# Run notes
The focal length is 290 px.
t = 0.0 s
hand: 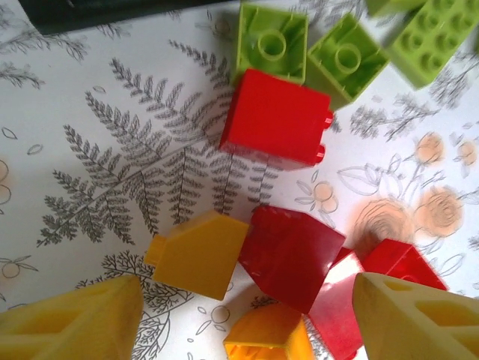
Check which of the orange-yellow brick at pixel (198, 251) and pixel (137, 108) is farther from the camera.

pixel (137, 108)

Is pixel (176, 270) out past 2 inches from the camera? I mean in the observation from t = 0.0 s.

Yes

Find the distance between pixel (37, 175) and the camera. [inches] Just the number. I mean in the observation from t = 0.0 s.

5.1

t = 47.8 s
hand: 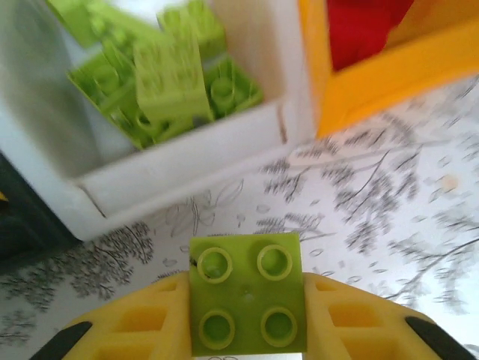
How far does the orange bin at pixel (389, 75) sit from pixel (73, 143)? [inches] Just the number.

6.2

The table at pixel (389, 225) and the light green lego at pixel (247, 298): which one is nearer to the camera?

light green lego

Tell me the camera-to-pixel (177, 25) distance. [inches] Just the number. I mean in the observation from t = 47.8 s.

6.9

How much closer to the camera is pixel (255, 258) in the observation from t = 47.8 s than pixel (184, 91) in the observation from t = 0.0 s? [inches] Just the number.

2.2

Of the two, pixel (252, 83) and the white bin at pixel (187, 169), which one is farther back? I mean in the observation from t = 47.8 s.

pixel (252, 83)

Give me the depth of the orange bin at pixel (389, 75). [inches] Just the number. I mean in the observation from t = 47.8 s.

5.5

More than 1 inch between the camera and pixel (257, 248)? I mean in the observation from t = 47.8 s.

Yes

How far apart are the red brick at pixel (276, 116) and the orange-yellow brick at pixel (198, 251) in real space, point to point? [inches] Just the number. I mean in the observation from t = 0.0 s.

2.4

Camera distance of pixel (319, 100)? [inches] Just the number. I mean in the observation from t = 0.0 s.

4.8

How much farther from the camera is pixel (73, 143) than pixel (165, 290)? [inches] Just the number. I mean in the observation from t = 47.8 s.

2.3

